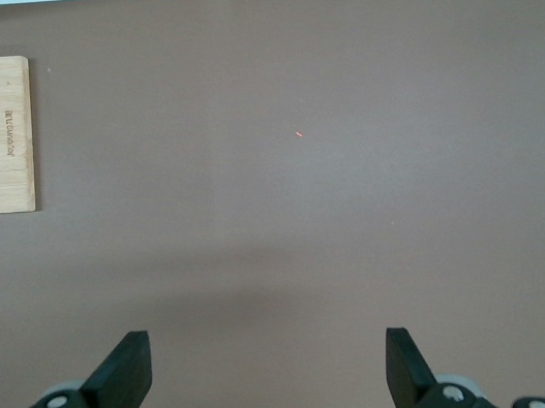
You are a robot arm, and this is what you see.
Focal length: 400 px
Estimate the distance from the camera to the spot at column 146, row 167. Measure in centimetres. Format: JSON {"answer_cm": 62.5}
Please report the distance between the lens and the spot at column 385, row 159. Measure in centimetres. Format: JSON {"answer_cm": 60.0}
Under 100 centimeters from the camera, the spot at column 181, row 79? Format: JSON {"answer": true}
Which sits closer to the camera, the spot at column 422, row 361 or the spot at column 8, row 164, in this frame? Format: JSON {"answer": "spot at column 422, row 361"}
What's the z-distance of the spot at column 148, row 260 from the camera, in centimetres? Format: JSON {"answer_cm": 62.6}
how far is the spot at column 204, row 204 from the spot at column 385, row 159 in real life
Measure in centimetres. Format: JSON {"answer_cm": 28.4}
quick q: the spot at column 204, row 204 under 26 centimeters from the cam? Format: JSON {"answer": false}
